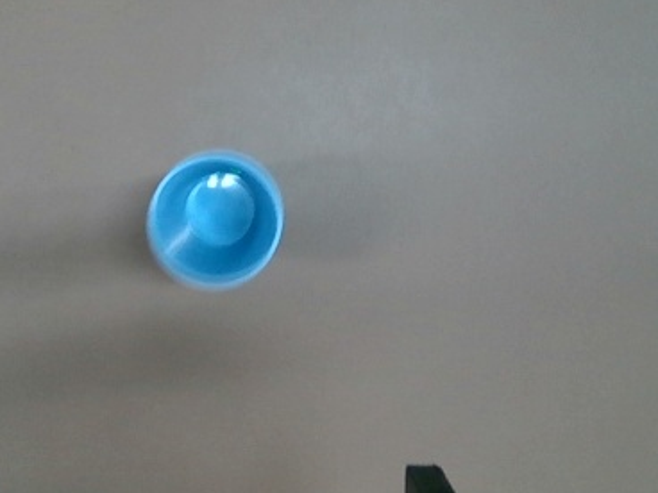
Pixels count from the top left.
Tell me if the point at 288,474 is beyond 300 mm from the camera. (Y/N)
Y
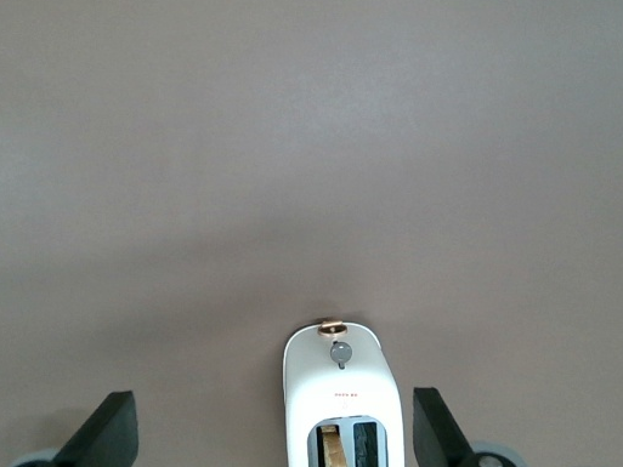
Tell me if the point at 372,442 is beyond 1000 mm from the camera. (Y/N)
N
